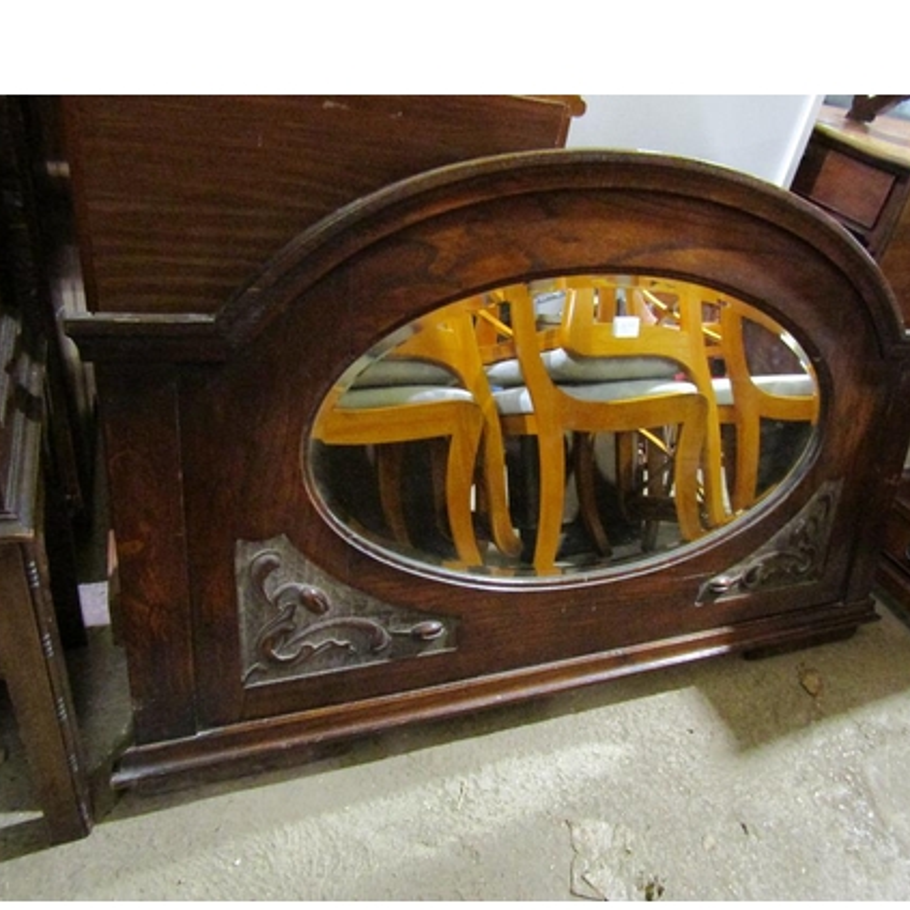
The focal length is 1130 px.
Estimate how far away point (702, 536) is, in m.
1.739
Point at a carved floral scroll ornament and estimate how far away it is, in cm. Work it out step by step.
Location: (319, 618)
Endpoints: (239, 599), (452, 646)
Apparent size = √((452 − 239)² + (646 − 599)²) = 218 px
True size ≈ 29.3 cm
Distance from the camera = focal length × true size / apparent size = 1130 × 29.3 / 218 = 151.9 cm
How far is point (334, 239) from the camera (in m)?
1.256
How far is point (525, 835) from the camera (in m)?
1.596
